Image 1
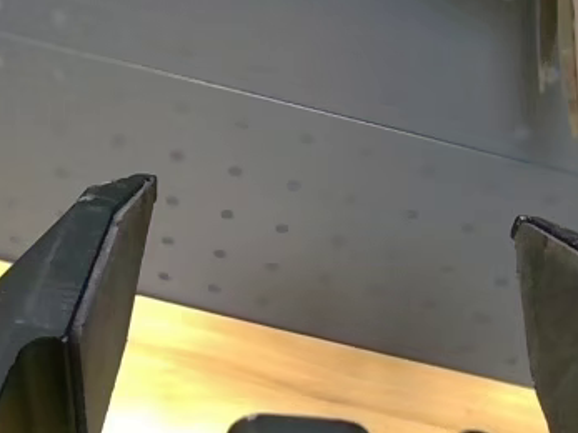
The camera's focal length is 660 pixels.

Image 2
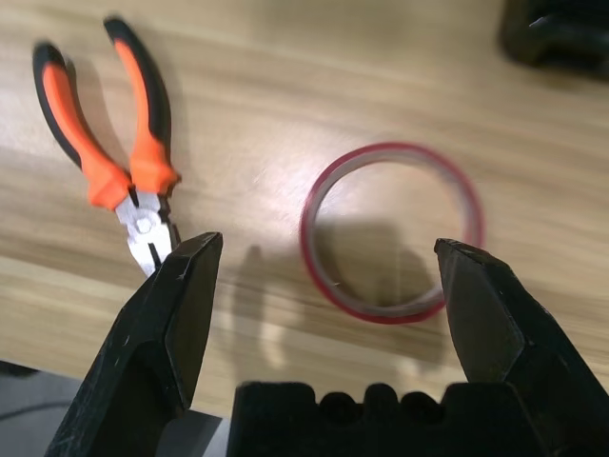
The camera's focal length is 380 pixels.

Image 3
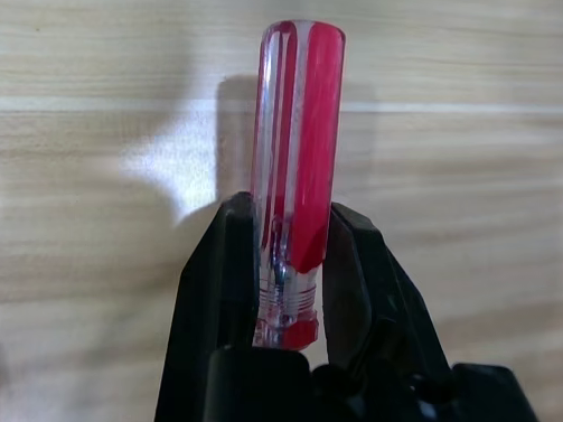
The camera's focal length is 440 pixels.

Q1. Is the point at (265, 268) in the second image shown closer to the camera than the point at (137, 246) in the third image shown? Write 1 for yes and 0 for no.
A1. 0

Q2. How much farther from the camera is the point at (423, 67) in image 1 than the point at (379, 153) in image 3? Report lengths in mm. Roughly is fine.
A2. 55

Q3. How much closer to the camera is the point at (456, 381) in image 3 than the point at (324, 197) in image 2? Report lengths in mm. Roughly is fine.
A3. 122

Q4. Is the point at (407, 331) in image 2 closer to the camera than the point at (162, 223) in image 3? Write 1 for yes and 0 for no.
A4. 0

